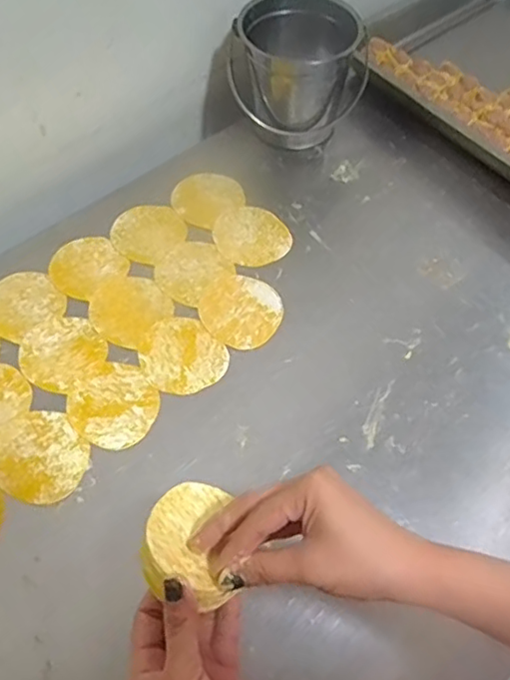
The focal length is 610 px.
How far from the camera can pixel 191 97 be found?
75.6 centimetres

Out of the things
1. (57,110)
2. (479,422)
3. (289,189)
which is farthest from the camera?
(289,189)

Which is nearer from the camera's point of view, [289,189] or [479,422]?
[479,422]

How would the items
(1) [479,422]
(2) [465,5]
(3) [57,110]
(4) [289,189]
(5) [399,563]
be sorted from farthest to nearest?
(2) [465,5] > (4) [289,189] > (3) [57,110] > (1) [479,422] > (5) [399,563]

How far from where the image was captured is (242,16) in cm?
66.2

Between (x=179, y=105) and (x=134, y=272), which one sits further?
(x=179, y=105)

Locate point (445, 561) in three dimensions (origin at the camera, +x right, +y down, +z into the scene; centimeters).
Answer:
(10.4, 12.0, 33.2)

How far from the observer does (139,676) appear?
1.186 ft

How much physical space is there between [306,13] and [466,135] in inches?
9.00

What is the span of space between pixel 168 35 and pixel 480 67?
59.5 cm

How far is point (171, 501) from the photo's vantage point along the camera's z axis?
417 millimetres

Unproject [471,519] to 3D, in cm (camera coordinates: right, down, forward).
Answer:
(18.3, 15.2, 51.5)

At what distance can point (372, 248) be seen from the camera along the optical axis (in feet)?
2.175

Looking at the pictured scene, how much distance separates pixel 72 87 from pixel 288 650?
0.562m

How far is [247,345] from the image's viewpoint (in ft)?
1.966

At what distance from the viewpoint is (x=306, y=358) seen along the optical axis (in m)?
0.593

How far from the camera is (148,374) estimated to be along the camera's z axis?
0.585m

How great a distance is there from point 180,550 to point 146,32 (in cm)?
58.2

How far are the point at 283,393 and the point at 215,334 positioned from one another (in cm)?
9.3

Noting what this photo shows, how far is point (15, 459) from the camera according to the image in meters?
0.543

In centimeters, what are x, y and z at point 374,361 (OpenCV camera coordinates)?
(11.6, 2.1, 58.8)

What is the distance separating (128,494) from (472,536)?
0.293 metres

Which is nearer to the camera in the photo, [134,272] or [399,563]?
[399,563]
